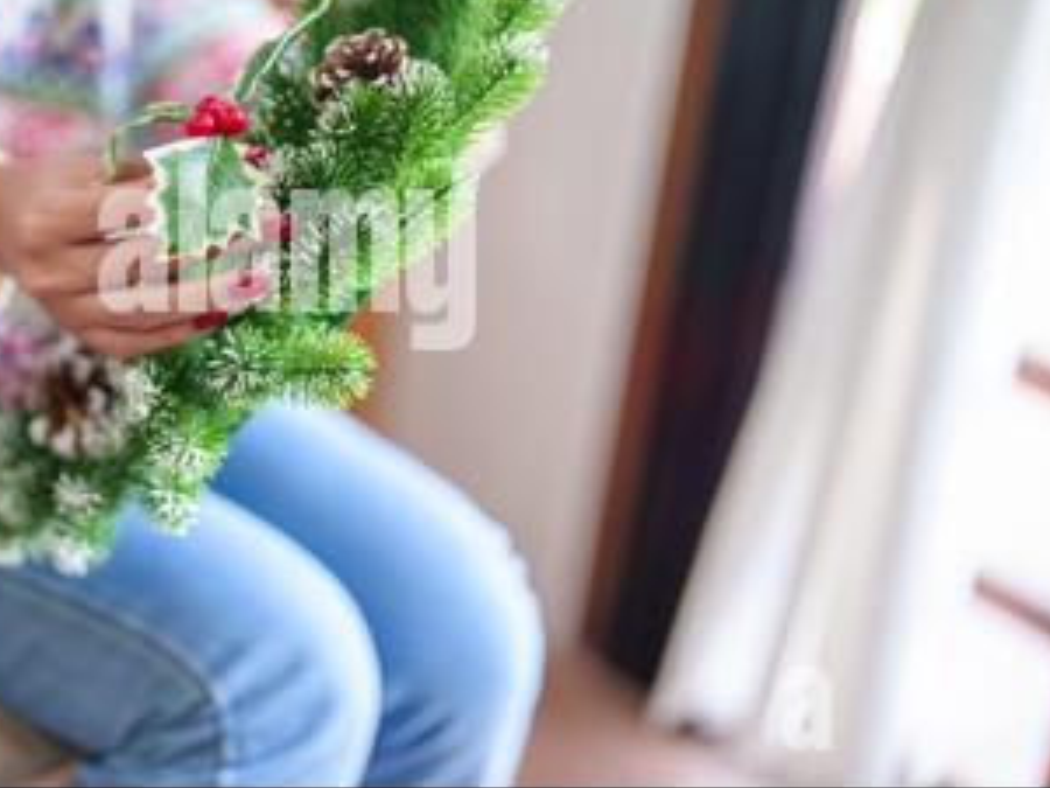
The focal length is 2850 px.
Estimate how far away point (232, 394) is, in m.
1.121
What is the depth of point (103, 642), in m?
1.266
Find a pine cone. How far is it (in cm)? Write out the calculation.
Pixel: (75, 401)
Edge pixels: (71, 337), (75, 457)
Size in pixels = sqrt((75 - 71)^2 + (457 - 337)^2) = 120 px
Real size ≈ 5.1 cm
Distance from the camera = focal length * real size / size in pixels = 2850 * 5.1 / 120 = 121.1 cm
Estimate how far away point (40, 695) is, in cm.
127.7
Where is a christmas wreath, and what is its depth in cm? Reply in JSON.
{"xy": [309, 169], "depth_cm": 109.0}
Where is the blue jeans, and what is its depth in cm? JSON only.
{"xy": [141, 639], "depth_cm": 126.7}
